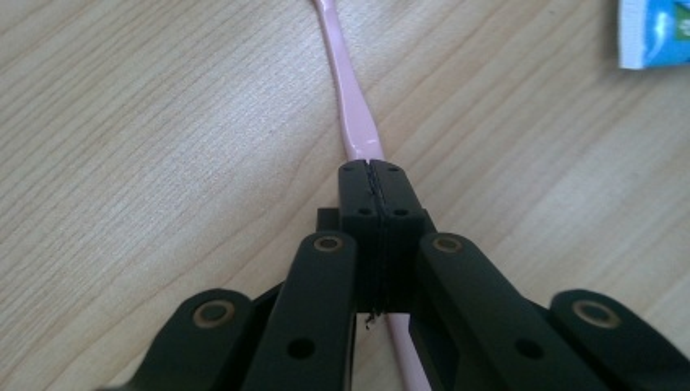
Tell me the distance between the spot at (266, 282) and the pink handle at (350, 105).
0.071 meters
Judging from the image, how far is the spot at (542, 108) from the toothpaste tube at (655, 31)?
0.043 meters
Please report the distance between the lens and the toothpaste tube at (655, 31).
0.125 meters
the depth at the pink handle at (350, 105)?
0.127 meters
Compare the depth of the spot at (313, 267) and the spot at (266, 282). Which is farther?
The spot at (266, 282)
